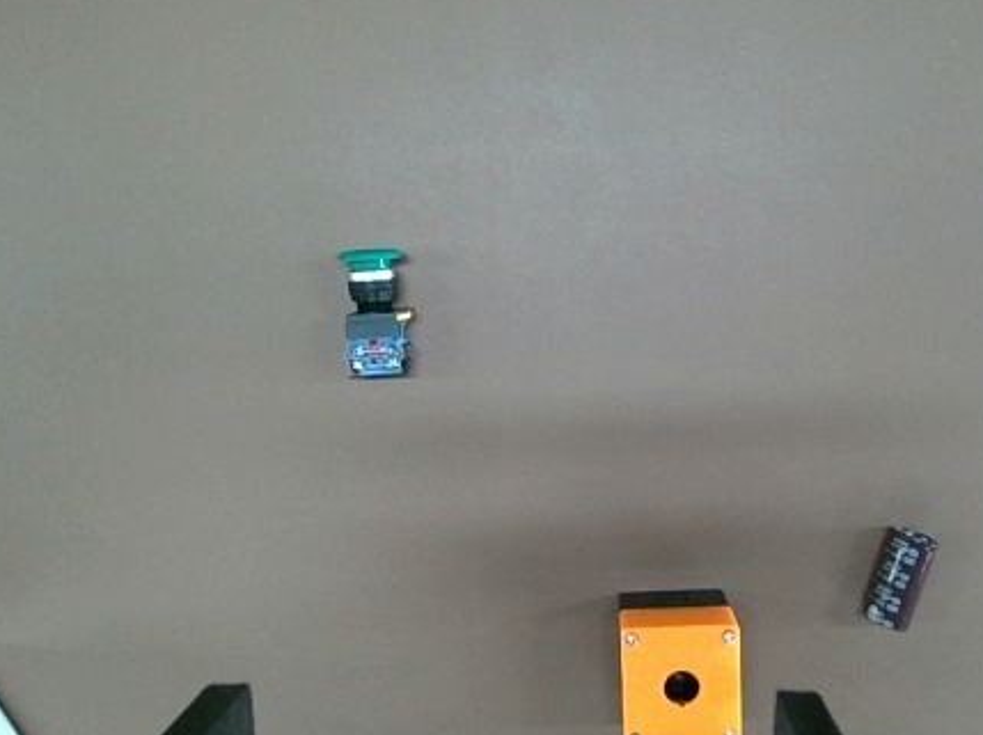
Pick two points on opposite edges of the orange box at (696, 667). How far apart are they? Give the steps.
True span ≈ 7.2 cm
Edges: (623, 671), (742, 666)
Span in the image = √((742 − 623)² + (671 − 666)²) = 119 px
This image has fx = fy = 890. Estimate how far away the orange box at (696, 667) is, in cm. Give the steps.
Distance = focal length × true span / span in the image = 890 × 7.2 / 119 = 53.8 cm
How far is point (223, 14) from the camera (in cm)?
54.4
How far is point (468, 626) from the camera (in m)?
0.598
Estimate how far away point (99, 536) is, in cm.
59.3
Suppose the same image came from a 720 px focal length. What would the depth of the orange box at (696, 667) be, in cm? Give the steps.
Distance = focal length × true span / span in the image = 720 × 7.2 / 119 = 43.6 cm
